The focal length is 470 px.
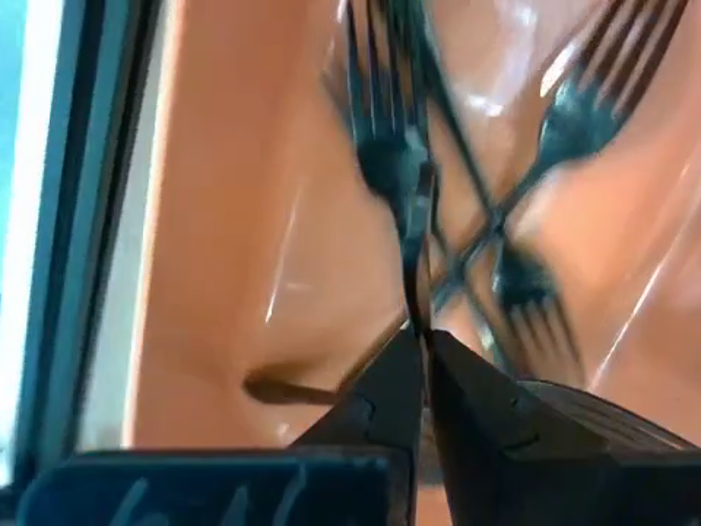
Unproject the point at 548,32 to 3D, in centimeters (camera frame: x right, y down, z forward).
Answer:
(6.5, -7.5, 15.0)

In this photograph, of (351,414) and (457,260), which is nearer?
(351,414)

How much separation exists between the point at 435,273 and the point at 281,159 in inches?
2.88

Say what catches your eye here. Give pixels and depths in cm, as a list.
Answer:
- black fork [395, 146]: 16.8 cm

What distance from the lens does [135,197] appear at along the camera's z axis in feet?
0.60

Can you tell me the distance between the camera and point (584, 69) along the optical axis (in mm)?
150

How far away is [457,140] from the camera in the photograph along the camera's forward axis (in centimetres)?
16.7

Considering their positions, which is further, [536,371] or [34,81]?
[536,371]

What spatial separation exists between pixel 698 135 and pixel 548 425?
150 mm

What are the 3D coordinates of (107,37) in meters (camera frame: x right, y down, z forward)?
(-0.076, -0.071, 0.153)

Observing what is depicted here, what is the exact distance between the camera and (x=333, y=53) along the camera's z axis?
160mm

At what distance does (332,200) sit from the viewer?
180 millimetres

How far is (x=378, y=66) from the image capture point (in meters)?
0.16

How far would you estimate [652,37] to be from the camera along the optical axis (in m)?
0.14

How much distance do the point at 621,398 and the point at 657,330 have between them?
3.4 cm

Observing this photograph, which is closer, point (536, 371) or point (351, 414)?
point (351, 414)

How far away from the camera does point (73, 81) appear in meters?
0.16

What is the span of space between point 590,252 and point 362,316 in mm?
93
